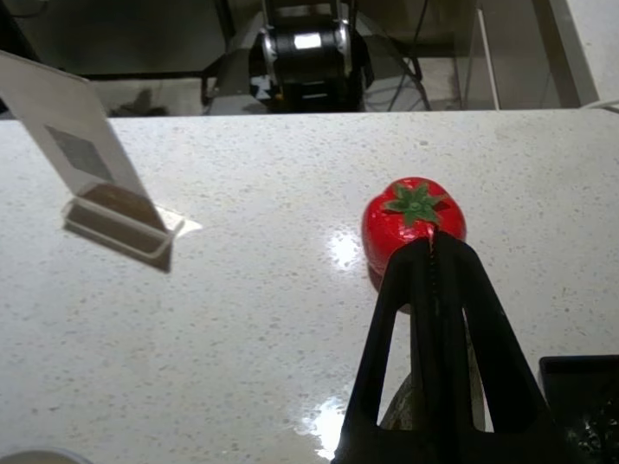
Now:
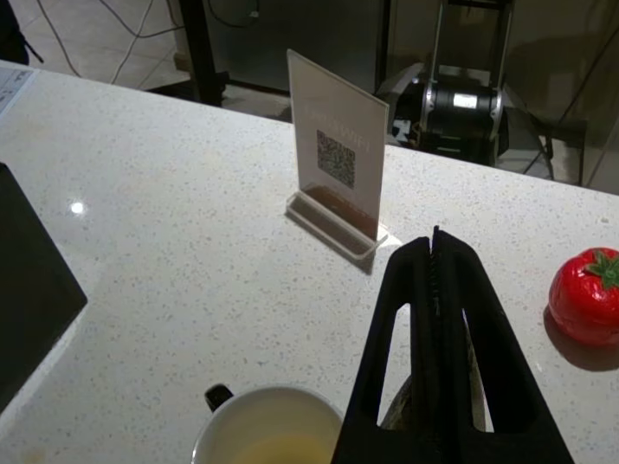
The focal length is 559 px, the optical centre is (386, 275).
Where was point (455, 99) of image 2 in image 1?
[297, 41]
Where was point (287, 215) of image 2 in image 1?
[66, 227]
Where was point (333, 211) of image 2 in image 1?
[116, 210]
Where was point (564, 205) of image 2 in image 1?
[378, 137]
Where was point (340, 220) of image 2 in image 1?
[126, 218]
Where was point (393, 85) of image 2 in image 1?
[241, 40]
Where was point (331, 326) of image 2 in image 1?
[130, 343]
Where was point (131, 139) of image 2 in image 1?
out of view
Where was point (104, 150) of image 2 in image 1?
out of view
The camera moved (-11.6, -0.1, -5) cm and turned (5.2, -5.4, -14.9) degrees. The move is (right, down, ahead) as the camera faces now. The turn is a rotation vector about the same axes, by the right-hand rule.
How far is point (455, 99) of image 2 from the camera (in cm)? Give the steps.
Same point in image 1: (297, 41)
Lens distortion: small
With the camera's turn undone = (297, 41) rotated by (-5.2, 5.4, 14.9) degrees = (406, 92)
Shift in x = 406 − 455 = -49 px
Pixels from centre = 406 − 386 = 20 px
Depth = (focal length × move right − pixels from centre × move ahead) ÷ shift = (559 × (-11.6) − 20 × (-5)) ÷ (-49) = (-6484.4 − (-100)) ÷ (-49) = -6384.4 ÷ (-49) = 130.3 cm
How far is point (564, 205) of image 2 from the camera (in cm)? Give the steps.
Same point in image 1: (378, 137)
Lens distortion: small
With the camera's turn undone = (378, 137) rotated by (-5.2, 5.4, 14.9) degrees = (459, 198)
Shift in x = 459 − 564 = -105 px
Pixels from centre = 459 − 386 = 73 px
Depth = (focal length × move right − pixels from centre × move ahead) ÷ shift = (559 × (-11.6) − 73 × (-5)) ÷ (-105) = (-6484.4 − (-365)) ÷ (-105) = -6119.4 ÷ (-105) = 58.3 cm
